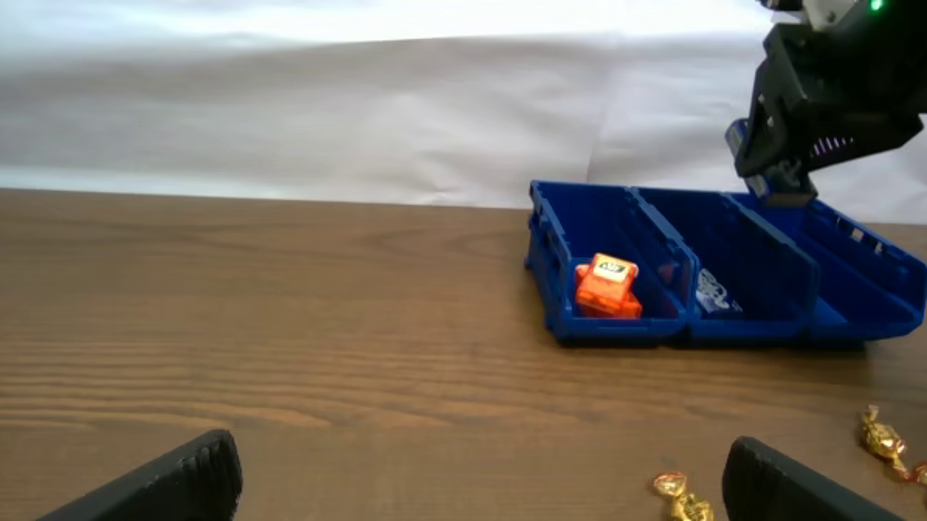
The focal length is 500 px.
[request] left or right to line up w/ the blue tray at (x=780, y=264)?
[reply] The answer is right.
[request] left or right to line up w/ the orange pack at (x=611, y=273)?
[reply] The answer is right.
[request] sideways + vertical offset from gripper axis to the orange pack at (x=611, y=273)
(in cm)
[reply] Move 9.4 cm right and 10.4 cm down.
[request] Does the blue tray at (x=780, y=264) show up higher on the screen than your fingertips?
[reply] Yes.
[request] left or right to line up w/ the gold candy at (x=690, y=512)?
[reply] The answer is right.
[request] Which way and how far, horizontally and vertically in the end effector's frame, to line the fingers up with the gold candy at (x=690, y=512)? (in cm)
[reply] It's 11.2 cm right and 16.0 cm down.
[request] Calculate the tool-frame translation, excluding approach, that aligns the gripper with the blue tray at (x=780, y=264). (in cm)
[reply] Shift 23.6 cm right and 9.9 cm down.
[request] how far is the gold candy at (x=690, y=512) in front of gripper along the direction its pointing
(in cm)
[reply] Approximately 12.4 cm.
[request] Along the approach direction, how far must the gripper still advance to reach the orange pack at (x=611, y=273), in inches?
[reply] Around 12.0 in to go.
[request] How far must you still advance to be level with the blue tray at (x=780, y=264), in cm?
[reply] 32.1 cm more.
